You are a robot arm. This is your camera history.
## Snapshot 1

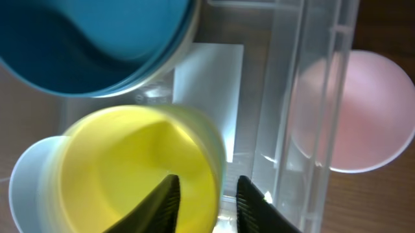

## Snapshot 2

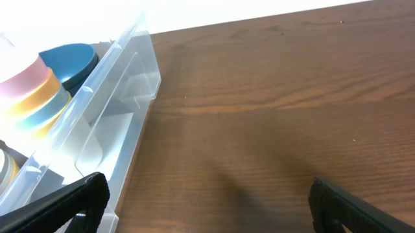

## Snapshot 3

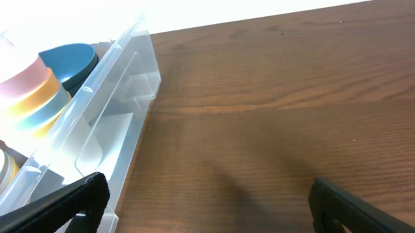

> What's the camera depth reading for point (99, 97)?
205 millimetres
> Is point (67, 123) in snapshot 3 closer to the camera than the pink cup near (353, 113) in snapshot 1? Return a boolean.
True
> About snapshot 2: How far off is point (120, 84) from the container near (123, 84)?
9 millimetres
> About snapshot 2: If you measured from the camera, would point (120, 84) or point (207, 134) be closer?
Point (120, 84)
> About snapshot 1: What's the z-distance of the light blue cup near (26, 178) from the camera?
201 millimetres
